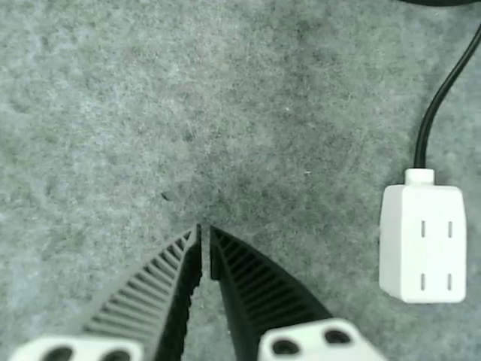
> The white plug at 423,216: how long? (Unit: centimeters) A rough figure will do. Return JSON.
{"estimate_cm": 6}
